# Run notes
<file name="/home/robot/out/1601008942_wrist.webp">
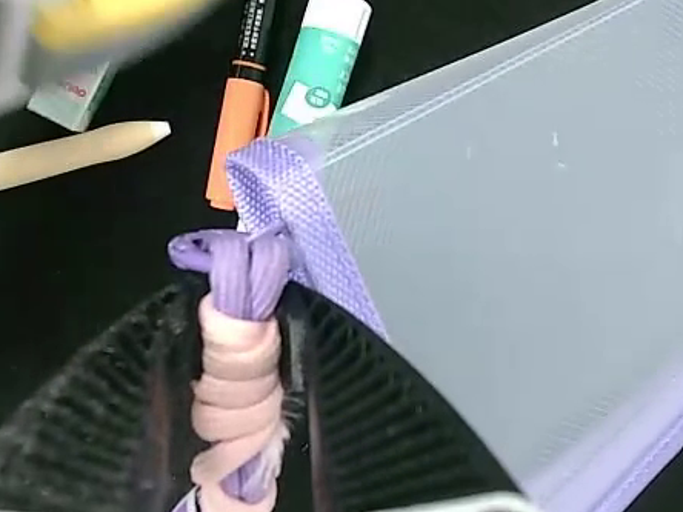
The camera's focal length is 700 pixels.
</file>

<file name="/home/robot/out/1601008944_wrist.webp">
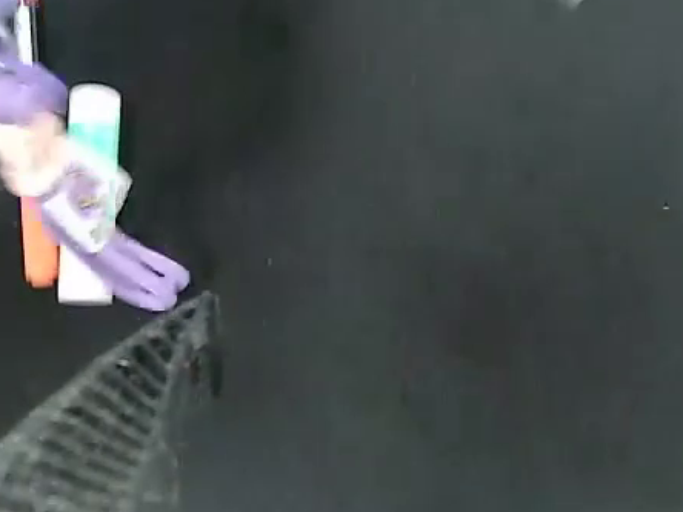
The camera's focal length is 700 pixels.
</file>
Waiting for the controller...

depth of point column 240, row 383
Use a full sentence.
The estimated depth of point column 240, row 383 from the camera is 273 millimetres.
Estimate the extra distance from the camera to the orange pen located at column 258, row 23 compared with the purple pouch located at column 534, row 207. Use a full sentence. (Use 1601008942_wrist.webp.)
The orange pen located at column 258, row 23 is more remote from the camera than the purple pouch located at column 534, row 207 by 34 millimetres.
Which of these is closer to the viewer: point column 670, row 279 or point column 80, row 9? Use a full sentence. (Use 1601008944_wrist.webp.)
Point column 670, row 279 and point column 80, row 9 differ in depth, and the closer of them is point column 80, row 9.
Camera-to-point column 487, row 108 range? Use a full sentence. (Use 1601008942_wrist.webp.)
The camera's distance to point column 487, row 108 comes out to 178 millimetres.
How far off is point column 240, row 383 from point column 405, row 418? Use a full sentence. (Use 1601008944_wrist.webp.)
A string stretched from point column 405, row 418 to point column 240, row 383 would measure 67 millimetres.
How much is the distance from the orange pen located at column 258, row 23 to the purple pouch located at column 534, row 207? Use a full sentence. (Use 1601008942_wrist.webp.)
Going straight from the orange pen located at column 258, row 23 to the purple pouch located at column 534, row 207 covers 101 millimetres.
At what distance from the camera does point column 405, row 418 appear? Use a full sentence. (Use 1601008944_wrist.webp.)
The depth of point column 405, row 418 is 286 millimetres.
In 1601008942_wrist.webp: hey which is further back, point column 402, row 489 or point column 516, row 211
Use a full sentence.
Of point column 402, row 489 and point column 516, row 211, the one sitting further away is point column 516, row 211.
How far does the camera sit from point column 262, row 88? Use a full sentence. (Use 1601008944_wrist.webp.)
Point column 262, row 88 is at a depth of 289 millimetres.
